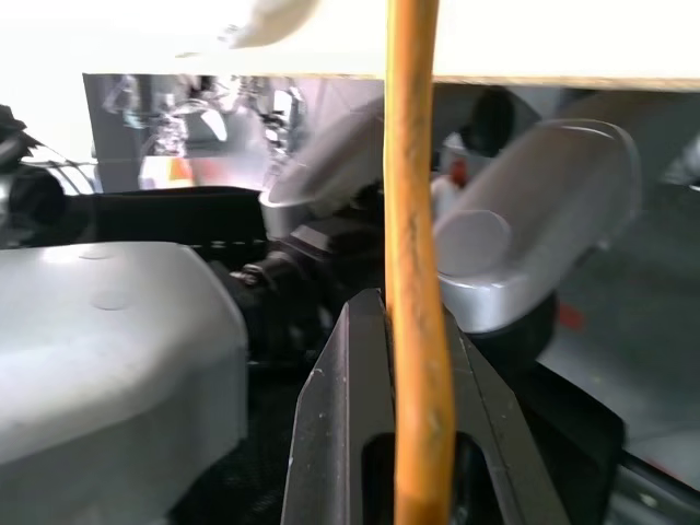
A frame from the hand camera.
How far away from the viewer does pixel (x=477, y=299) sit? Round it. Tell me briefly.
Depth: 28cm.
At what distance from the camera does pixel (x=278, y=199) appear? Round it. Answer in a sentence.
It's 46cm away.
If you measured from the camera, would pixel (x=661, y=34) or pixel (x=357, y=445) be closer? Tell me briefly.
Pixel (x=357, y=445), by the look of it.
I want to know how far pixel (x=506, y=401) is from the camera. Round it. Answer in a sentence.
It's about 6cm away.
